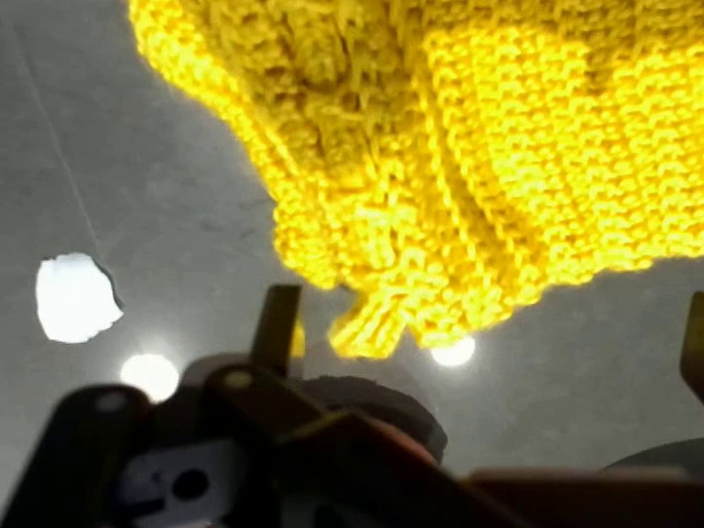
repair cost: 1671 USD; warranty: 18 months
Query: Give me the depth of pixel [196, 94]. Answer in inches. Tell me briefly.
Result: About 9.5 in from the camera.
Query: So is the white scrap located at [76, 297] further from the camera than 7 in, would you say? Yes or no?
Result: yes
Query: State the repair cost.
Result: 1671 USD
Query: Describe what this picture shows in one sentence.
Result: A piece of yellow knitted fabric hangs or lies over a grey surface with bright light spots and a white scrap, with dark gripper parts in the foreground.
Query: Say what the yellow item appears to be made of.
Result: Knitted yarn
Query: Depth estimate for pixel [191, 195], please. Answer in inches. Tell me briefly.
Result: Close to 11.1 in.
